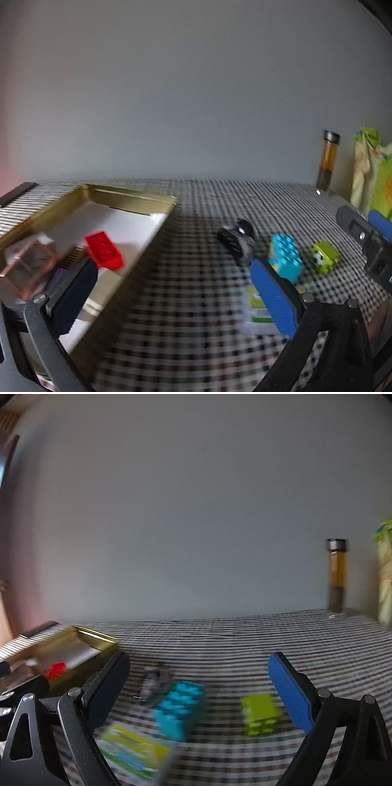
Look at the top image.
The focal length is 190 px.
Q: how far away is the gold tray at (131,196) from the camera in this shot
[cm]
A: 30.2 cm
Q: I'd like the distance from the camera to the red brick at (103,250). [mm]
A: 192 mm
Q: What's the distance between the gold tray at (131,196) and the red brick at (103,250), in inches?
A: 5.0 in
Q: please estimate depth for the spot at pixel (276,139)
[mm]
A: 507 mm
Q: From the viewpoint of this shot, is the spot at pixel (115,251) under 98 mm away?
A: no
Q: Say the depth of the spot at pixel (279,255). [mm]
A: 196 mm
